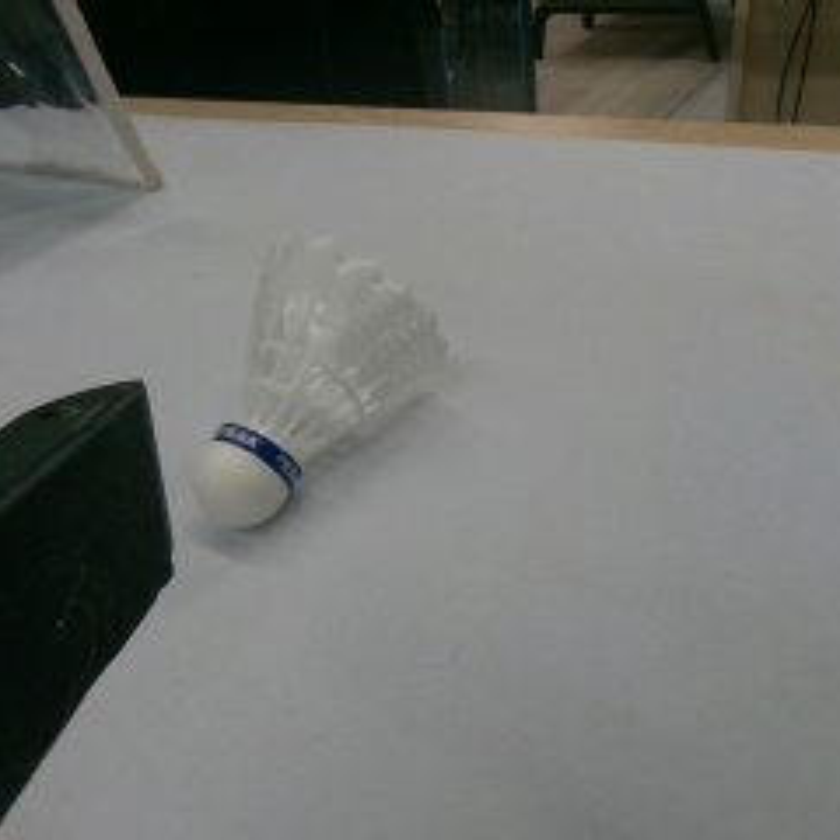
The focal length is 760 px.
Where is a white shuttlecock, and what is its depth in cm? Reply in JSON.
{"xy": [344, 337], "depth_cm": 22.6}
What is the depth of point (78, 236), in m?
0.402
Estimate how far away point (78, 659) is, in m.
0.071
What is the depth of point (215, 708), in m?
0.170
